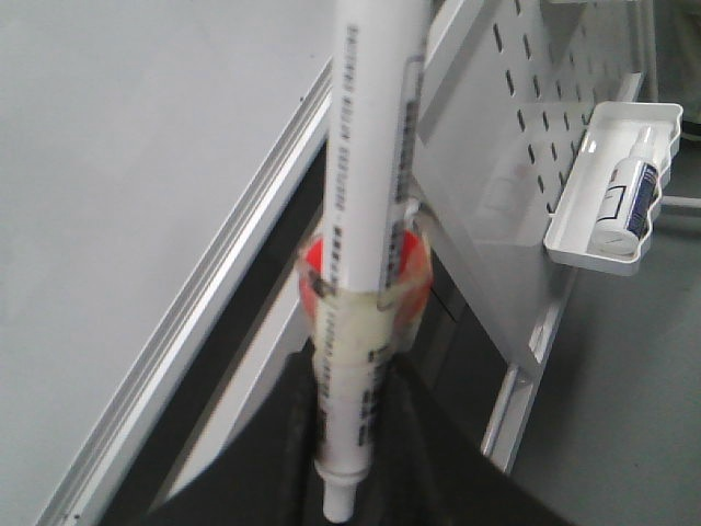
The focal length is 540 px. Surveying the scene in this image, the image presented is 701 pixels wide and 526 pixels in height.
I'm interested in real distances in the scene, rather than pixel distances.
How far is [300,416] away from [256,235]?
0.150m

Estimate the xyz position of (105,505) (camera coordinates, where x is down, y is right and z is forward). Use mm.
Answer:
(97, -90, 201)

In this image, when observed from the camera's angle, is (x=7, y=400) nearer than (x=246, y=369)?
Yes

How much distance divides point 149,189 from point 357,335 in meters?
0.121

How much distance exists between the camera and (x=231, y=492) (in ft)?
0.218

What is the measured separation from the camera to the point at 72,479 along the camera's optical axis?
0.189 m

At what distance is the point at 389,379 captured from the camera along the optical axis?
101 mm

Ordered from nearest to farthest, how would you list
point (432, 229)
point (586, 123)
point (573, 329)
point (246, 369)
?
point (246, 369) → point (432, 229) → point (586, 123) → point (573, 329)

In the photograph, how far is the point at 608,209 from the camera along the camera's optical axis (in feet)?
1.729

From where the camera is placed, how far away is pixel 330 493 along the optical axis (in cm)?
12.2

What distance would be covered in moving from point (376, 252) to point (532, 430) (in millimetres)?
953

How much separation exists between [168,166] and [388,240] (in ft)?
0.415

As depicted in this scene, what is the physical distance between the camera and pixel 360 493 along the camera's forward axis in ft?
0.457

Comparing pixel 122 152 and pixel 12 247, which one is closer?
pixel 12 247

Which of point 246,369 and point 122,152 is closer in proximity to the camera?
point 122,152

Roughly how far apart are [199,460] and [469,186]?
260 millimetres

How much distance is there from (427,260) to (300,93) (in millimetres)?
146

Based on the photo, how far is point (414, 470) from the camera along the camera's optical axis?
0.244ft

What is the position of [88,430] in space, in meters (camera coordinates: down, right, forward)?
(0.066, -0.092, 0.191)

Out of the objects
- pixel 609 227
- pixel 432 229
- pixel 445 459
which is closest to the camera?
pixel 445 459

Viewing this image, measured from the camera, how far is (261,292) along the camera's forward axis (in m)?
0.249

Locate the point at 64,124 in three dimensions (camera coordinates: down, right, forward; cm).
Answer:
(-3.6, -8.9, 16.8)

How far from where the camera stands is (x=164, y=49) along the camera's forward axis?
0.622 ft
